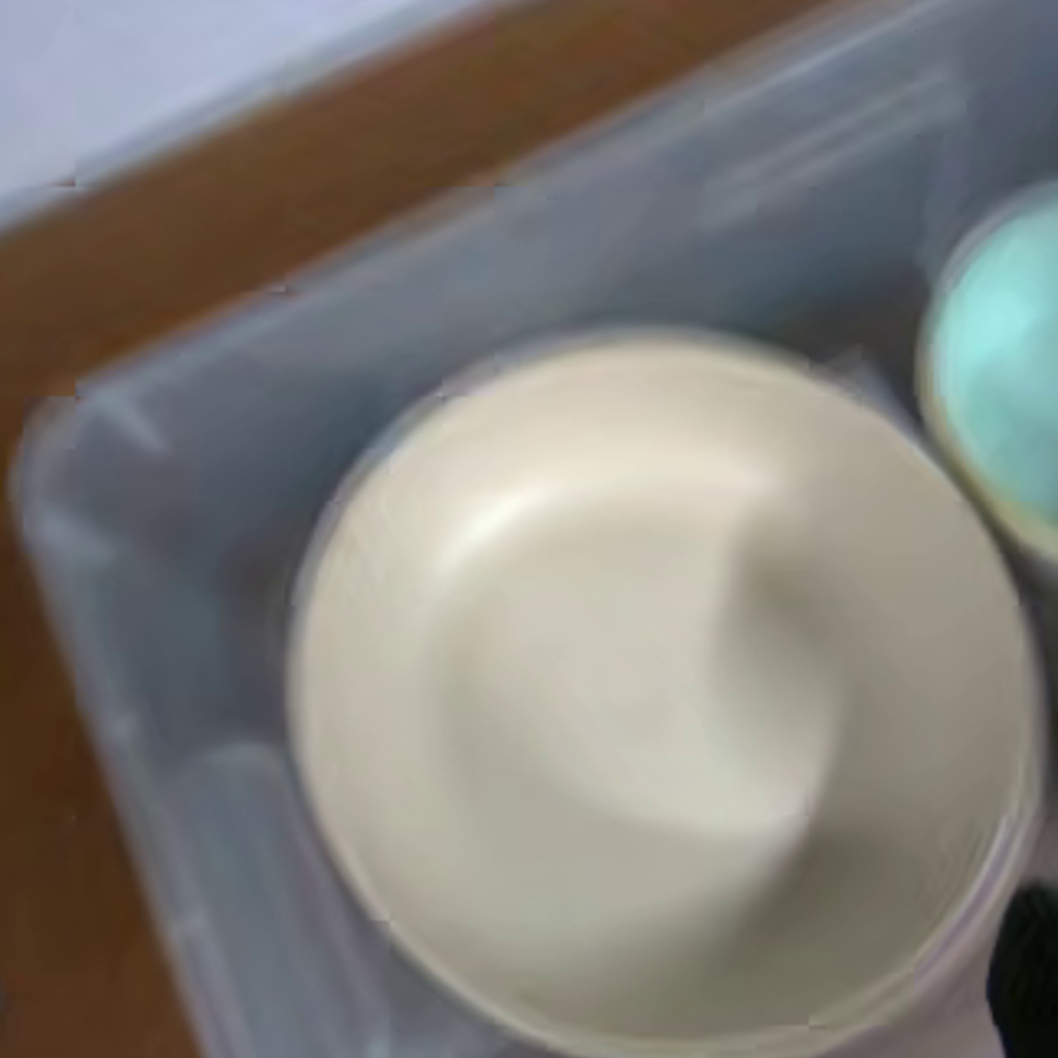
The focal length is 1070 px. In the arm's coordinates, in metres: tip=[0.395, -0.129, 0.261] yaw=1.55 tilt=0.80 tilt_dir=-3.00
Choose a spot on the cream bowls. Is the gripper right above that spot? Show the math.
Cream bowls: at (676, 699)
Going straight down, the gripper lands at: (621, 941)
Gap right in the image ≈ 0.017 m
Gap up in the image ≈ 0.073 m
Image right, in the arm's axes = (cos(yaw), sin(yaw)) = (cos(1.55), sin(1.55)) = (0.021, 1.000)
Image up, in the arm's axes = (-sin(yaw), cos(yaw)) = (-1.000, 0.021)
Move = gap right * image right + gap up * image up = 0.017 * (0.021, 1.000) + 0.073 * (-1.000, 0.021) = (-0.073, 0.019) m
Goal = tip + move = (0.395, -0.129) + (-0.073, 0.019) = (0.322, -0.110) m
Distance to move = sqrt((-0.073)^2 + 0.019^2) = 0.075 m
Lined up (within 0.02 m)? 0.075 >= 0.02, so no
